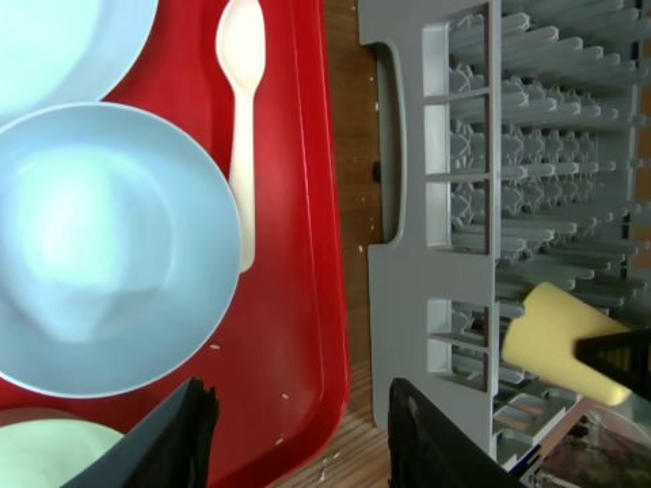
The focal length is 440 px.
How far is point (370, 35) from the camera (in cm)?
31.6
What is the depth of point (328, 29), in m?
0.306
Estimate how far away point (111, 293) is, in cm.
22.3
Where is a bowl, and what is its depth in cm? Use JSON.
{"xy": [84, 251], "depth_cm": 21.1}
